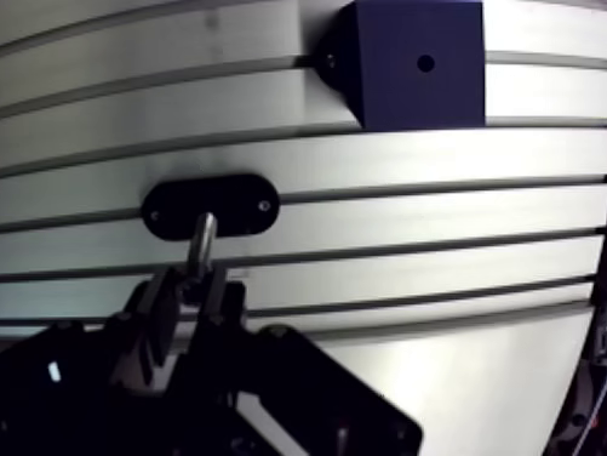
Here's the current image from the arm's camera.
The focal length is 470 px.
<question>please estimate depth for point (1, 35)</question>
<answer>28 centimeters.</answer>
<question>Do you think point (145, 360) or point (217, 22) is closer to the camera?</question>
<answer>Point (145, 360).</answer>
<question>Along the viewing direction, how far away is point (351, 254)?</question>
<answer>37 centimeters.</answer>
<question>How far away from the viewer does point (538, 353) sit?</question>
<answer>41 centimeters.</answer>
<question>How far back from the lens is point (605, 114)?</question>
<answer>32 centimeters.</answer>
